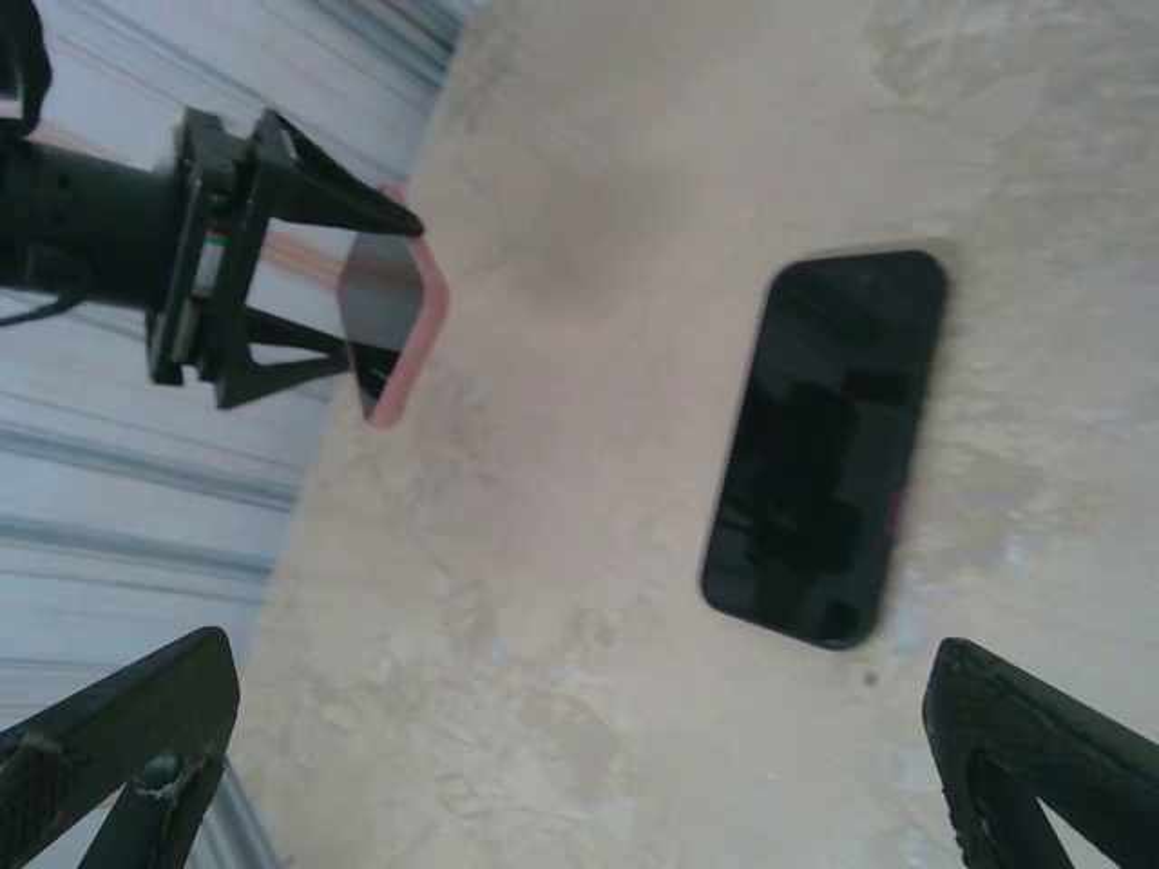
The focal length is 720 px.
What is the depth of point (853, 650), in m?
0.25
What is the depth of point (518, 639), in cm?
37.9
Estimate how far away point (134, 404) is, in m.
0.61
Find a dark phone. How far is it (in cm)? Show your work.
Pixel: (830, 408)
Edge pixels: (780, 630), (868, 255)
Size in the image = √((868 − 780)² + (630 − 255)²) = 385 px
True size ≈ 15.0 cm
Depth = focal length × true size ÷ size in the image = 720 × 15.0 ÷ 385 = 28.1 cm
